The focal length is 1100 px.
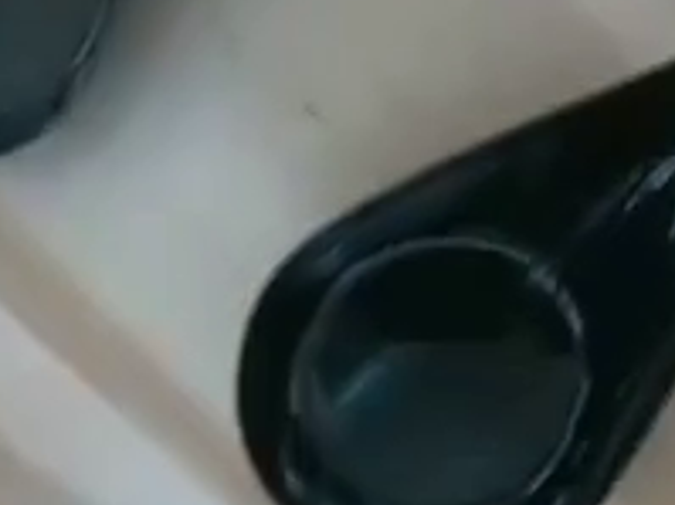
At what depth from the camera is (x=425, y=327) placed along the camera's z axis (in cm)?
13.3

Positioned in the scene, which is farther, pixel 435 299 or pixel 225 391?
pixel 225 391

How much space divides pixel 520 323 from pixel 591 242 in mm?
14

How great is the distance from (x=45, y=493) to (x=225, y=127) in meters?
0.065

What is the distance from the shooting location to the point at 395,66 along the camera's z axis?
138 mm

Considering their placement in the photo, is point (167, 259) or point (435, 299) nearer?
point (435, 299)

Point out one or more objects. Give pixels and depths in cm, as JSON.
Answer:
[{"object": "teardrop plate", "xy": [486, 357], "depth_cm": 13.2}]

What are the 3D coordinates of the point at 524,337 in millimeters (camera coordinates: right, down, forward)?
(22, 10, 129)

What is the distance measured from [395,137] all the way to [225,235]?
0.027 meters

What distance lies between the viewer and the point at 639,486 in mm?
144

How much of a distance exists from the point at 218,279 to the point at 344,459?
0.098 ft

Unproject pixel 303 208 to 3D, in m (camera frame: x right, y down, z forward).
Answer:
(-0.004, -0.005, 0.147)

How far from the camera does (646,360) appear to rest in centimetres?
12.4

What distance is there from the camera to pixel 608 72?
0.130 metres

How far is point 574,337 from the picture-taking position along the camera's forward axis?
0.414ft

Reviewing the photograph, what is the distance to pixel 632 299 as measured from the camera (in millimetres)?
122

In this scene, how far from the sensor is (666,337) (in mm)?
122

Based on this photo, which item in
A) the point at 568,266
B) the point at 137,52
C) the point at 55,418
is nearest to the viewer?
the point at 568,266
